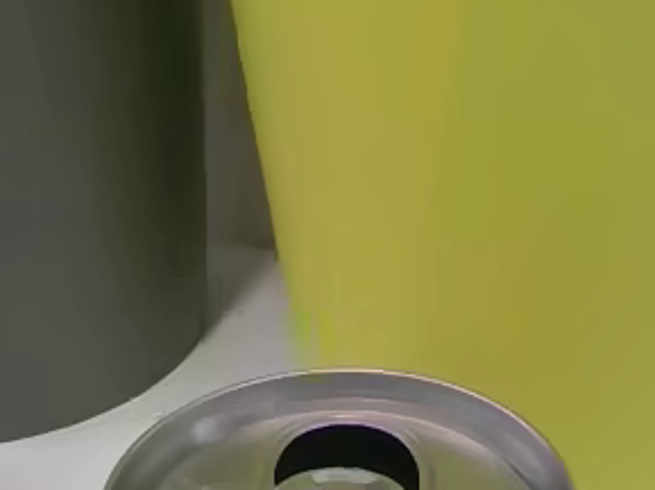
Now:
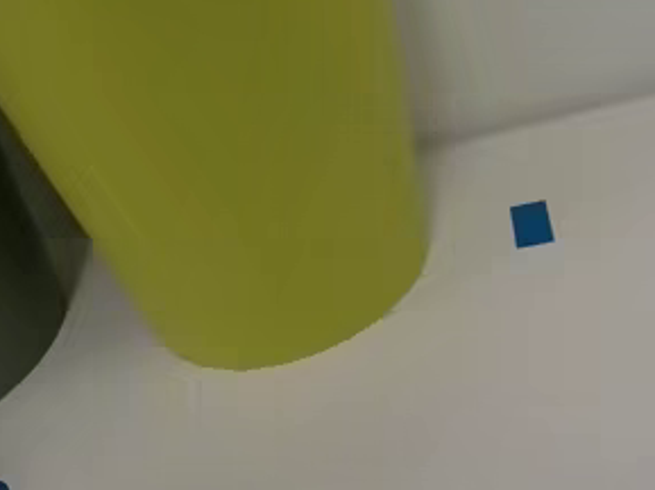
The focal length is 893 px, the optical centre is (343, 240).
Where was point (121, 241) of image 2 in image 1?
[332, 263]
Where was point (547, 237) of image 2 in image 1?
out of view
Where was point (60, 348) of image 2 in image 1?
[176, 386]
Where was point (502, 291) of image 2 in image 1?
out of view
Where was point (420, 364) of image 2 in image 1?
out of view
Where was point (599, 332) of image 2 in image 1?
out of view
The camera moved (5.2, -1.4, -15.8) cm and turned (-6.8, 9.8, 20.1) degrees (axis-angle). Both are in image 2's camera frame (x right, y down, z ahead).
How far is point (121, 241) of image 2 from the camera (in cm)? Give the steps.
In image 1: (332, 263)
Lens distortion: small
Corrected for the turn = (332, 263) rotated by (6.8, -9.8, -20.1) degrees = (170, 188)
Parallax in y = 188 - 241 = -53 px
Pixels from centre = 188 - 240 = -52 px
Depth = (focal length * move down - pixels from centre * move ahead) / parallax = (893 * (-1.4) - (-52) * (-15.8)) / (-53) = (-1250.2 - 821.6) / (-53) = -2071.8 / (-53) = 39.1 cm
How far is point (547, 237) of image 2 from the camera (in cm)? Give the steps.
In image 1: out of view, so can't triangulate
Depth ≈ 44.7 cm
